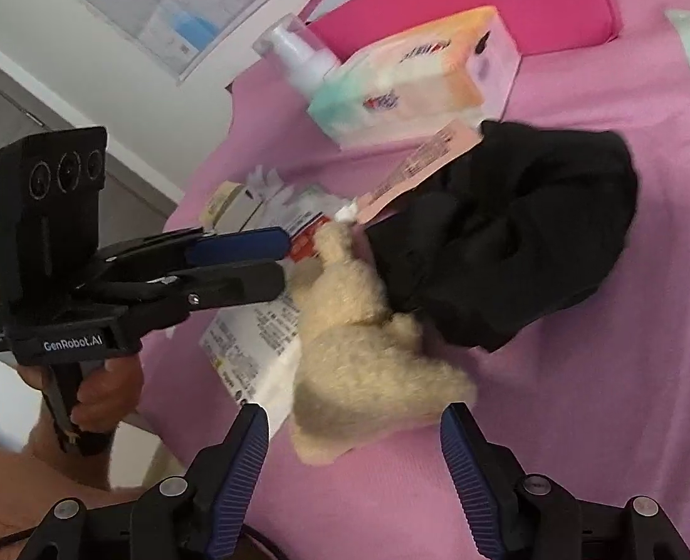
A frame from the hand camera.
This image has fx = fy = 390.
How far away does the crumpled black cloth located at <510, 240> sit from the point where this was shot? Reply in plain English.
From where the picture was taken, the crumpled black cloth located at <510, 240> is about 110 mm away.
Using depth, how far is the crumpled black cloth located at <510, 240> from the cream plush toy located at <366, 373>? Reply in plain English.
The distance of the crumpled black cloth located at <510, 240> from the cream plush toy located at <366, 373> is about 62 mm.
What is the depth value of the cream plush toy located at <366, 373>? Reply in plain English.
The distance between the lens and the cream plush toy located at <366, 373> is 122 mm.
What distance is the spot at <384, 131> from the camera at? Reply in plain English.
The distance between the camera and the spot at <384, 131> comes out to 240 mm.
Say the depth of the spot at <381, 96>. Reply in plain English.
The distance between the camera and the spot at <381, 96> comes out to 213 mm.
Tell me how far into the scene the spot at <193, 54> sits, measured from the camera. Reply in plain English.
The range from the camera to the spot at <193, 54> is 672 mm.
